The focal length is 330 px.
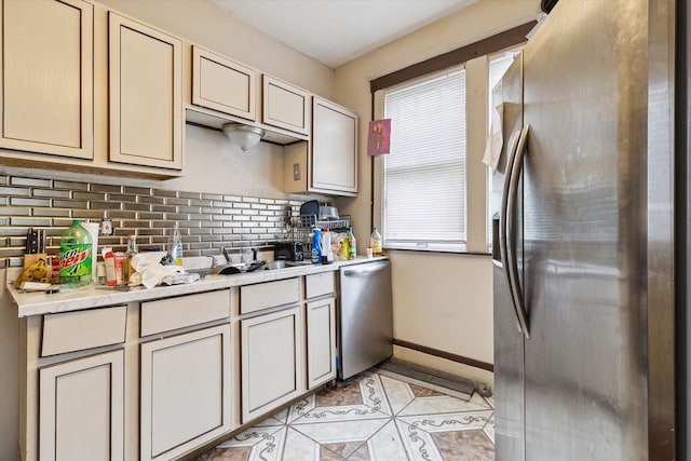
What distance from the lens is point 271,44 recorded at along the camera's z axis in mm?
2619

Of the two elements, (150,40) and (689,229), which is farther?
(150,40)

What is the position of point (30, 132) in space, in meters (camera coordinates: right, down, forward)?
(-1.29, -0.40, 1.33)

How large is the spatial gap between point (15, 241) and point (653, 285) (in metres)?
2.21

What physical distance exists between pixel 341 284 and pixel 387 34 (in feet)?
6.63

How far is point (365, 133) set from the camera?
9.57 ft

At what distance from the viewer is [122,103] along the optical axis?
156 centimetres

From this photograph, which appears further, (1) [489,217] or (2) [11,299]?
(1) [489,217]

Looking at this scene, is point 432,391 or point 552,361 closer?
point 552,361

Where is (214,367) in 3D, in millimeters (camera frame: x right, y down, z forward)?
(-650, 680, 1613)

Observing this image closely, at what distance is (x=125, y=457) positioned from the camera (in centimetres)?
134

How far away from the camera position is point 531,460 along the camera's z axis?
91 centimetres

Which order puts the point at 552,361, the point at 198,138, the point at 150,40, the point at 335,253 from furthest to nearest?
the point at 335,253 > the point at 198,138 > the point at 150,40 > the point at 552,361

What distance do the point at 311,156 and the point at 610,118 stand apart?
81.9 inches

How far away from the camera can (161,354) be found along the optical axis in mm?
1435

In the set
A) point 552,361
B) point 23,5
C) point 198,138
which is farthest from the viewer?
point 198,138

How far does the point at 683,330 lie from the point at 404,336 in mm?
2345

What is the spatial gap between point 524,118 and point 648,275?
61 centimetres

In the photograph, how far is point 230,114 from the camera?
199cm

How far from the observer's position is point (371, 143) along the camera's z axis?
9.34 ft

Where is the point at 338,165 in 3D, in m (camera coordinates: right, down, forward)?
(-0.06, -0.55, 2.74)

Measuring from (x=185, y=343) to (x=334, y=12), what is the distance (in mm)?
2340

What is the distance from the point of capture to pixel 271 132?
2.27 metres
